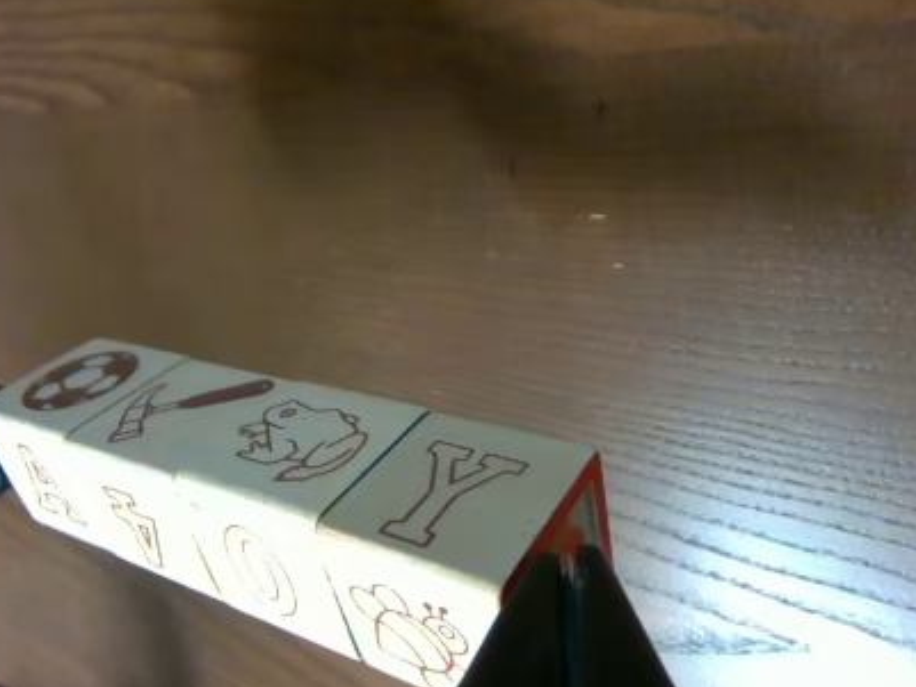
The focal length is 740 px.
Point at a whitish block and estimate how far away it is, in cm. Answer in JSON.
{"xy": [480, 494], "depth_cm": 10.3}
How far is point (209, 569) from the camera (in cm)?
12.0
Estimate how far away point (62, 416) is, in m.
0.136
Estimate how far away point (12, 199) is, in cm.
43.7
